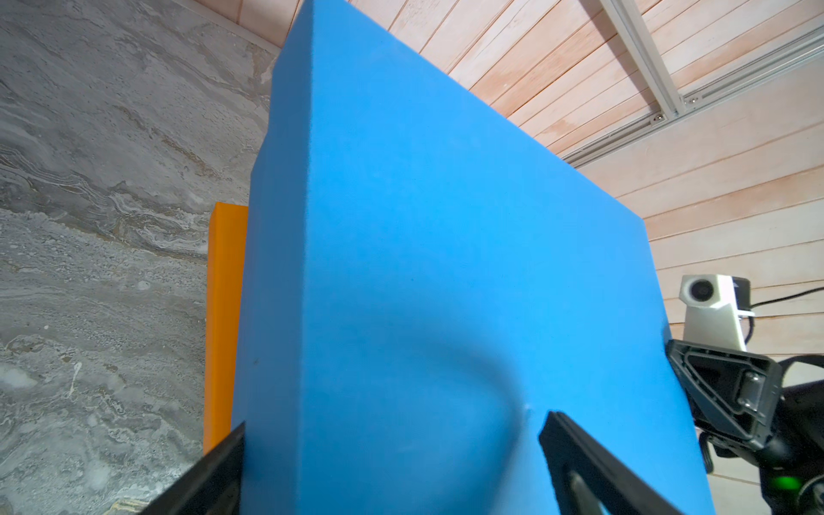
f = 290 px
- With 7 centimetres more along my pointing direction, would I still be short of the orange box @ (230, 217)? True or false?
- true
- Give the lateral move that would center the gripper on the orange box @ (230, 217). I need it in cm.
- left 10.4 centimetres
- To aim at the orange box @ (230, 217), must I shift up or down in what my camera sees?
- up
